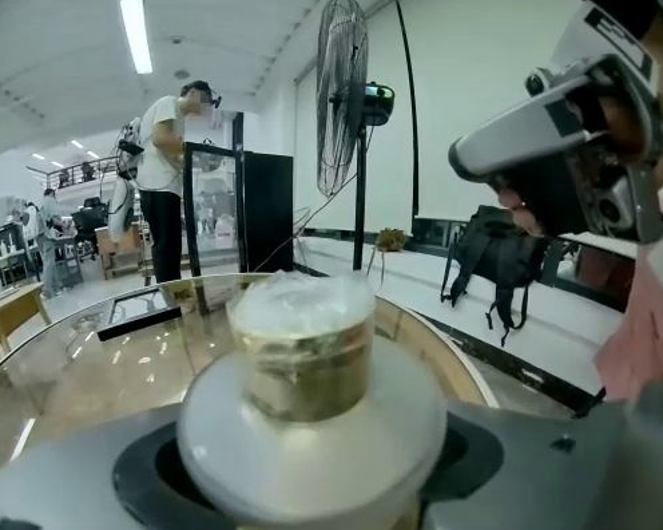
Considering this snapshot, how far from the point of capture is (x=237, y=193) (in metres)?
1.245

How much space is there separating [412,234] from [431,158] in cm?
53.2

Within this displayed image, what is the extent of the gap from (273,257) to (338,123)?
1066mm

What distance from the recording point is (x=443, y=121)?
1064 mm

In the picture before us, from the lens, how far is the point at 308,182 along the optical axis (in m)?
2.486

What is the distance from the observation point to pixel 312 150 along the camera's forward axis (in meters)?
2.298

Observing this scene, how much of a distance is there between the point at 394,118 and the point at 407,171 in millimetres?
434

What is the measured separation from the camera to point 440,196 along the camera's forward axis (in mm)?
1198

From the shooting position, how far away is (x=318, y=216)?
2382 mm

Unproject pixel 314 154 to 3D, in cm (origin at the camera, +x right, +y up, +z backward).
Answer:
(-18.4, 131.2, -227.4)

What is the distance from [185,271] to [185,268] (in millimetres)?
71

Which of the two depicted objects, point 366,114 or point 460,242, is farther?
point 460,242

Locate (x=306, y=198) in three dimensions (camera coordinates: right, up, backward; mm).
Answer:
(-310, 857, -2559)

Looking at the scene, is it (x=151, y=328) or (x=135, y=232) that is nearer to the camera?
(x=151, y=328)

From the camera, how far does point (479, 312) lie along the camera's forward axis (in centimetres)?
83.7

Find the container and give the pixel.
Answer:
(306, 376)

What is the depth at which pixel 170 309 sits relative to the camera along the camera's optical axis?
228mm

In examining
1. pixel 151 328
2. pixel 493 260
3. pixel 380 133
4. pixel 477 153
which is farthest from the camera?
pixel 380 133
